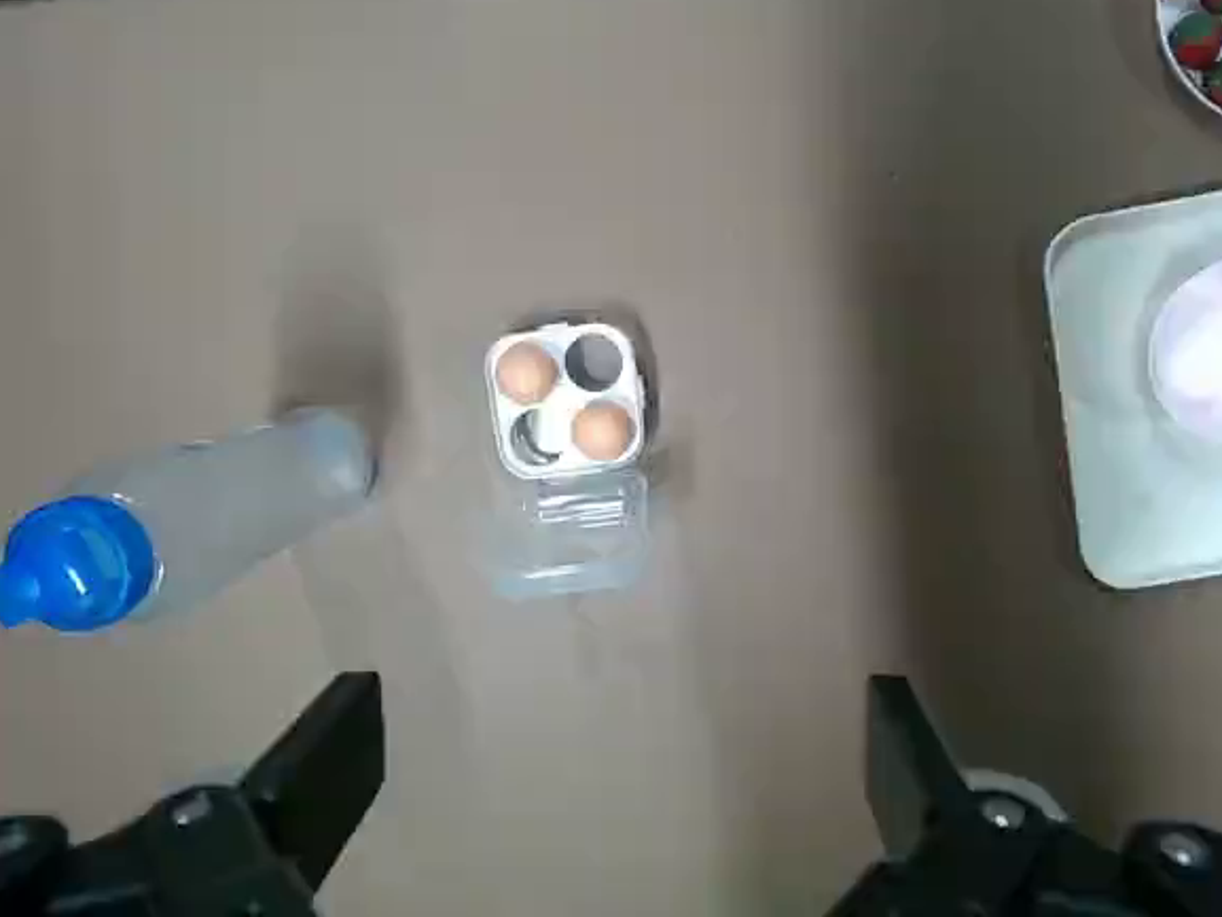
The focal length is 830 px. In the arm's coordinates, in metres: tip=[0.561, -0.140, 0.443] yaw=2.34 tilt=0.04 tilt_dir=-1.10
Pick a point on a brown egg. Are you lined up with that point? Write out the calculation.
Brown egg: at (526, 371)
Going straight down, the gripper lands at: (694, 419)
Offset right in the picture ≈ -0.112 m
Offset up in the picture ≈ 0.038 m
Picture right, in the arm's axes = (cos(yaw), sin(yaw)) = (cos(2.34), sin(2.34)) = (-0.696, 0.718)
Picture up, in the arm's axes = (-sin(yaw), cos(yaw)) = (-0.718, -0.696)
Move = offset right · picture right + offset up · picture up = -0.112 · (-0.696, 0.718) + 0.038 · (-0.718, -0.696) = (0.051, -0.107) m
Goal = tip + move = (0.561, -0.140) + (0.051, -0.107) = (0.612, -0.247) m
Distance to move = √(0.051² + (-0.107)²) = 0.119 m
Lined up (within 0.02 m)? 0.119 ≥ 0.02, so no
